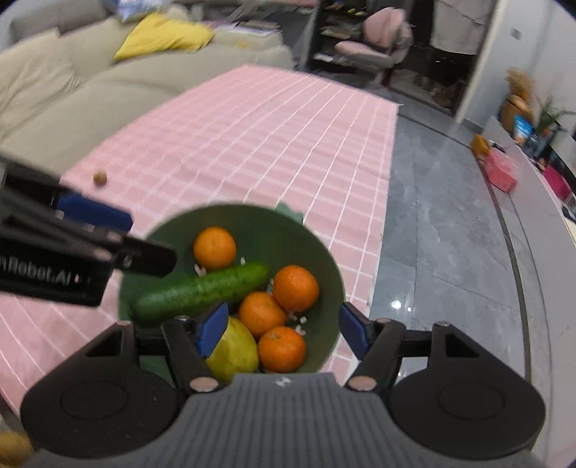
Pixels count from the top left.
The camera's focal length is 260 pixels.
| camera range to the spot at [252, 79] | 0.764 m |
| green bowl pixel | [317, 252] |
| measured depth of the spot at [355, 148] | 0.536 m |
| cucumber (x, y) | [202, 292] |
